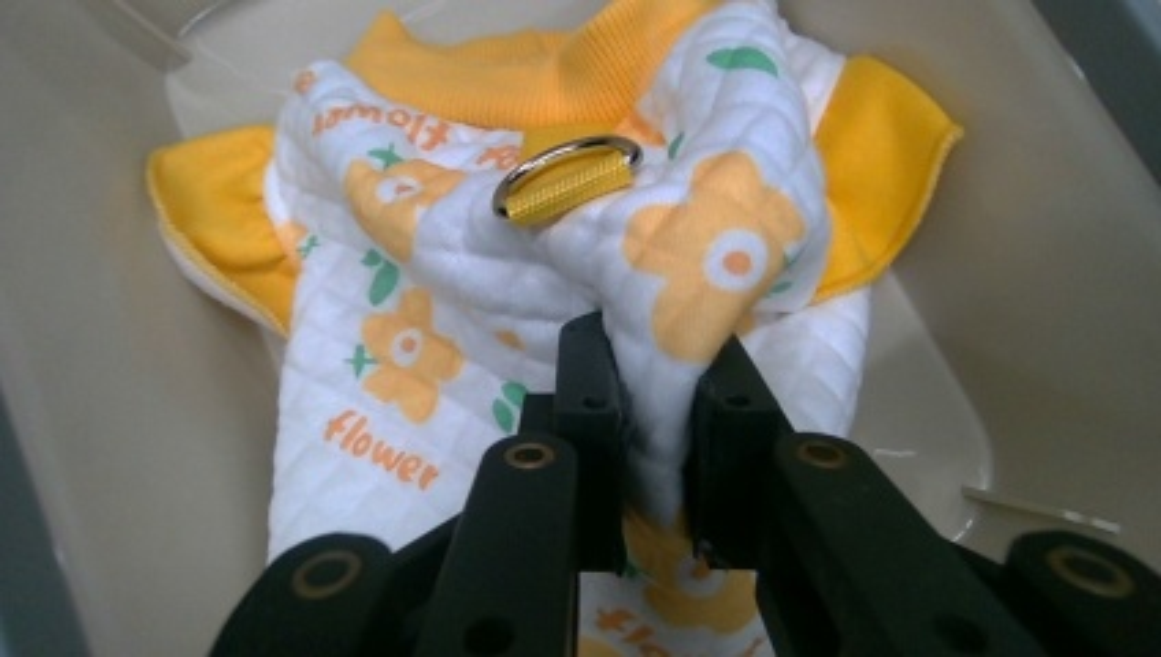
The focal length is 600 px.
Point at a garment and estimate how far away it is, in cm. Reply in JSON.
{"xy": [398, 335], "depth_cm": 14.1}
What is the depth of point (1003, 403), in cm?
14.9
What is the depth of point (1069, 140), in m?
0.10
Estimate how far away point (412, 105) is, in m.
0.13
